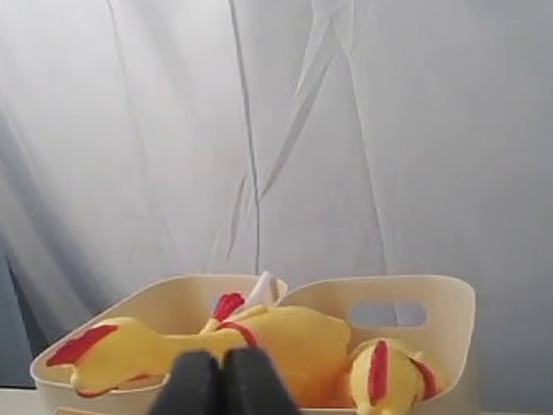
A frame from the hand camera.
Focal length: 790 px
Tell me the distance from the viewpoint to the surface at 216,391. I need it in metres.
0.101 m

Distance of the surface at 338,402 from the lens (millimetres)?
620 mm

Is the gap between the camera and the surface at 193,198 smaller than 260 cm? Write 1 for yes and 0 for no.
1

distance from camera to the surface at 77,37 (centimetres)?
108.4 cm

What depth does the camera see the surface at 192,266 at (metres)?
1.118 m

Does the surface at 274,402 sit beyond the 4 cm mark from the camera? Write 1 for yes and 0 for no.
1

